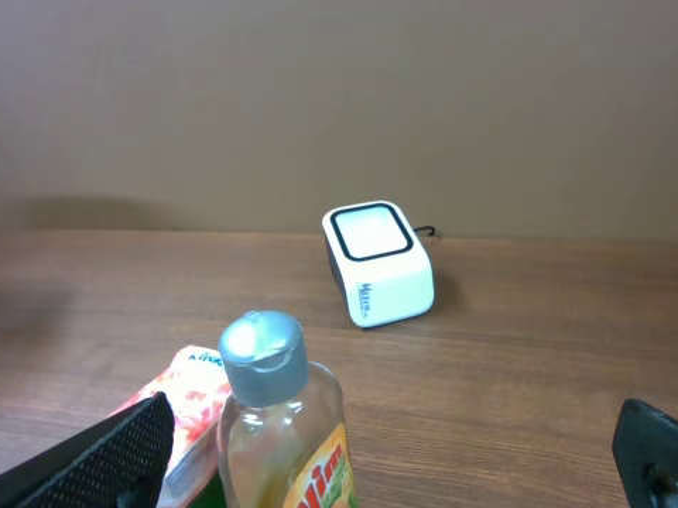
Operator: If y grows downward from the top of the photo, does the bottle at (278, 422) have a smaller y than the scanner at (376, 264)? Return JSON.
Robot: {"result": "no"}
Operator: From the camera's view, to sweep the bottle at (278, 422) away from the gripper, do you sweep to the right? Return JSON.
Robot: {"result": "no"}
